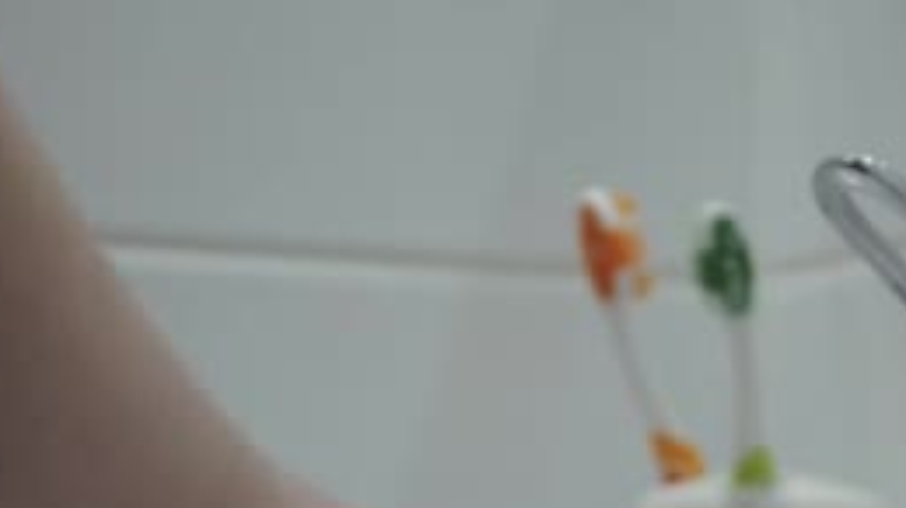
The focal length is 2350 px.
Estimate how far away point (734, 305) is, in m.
0.723
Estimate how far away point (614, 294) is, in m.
0.759
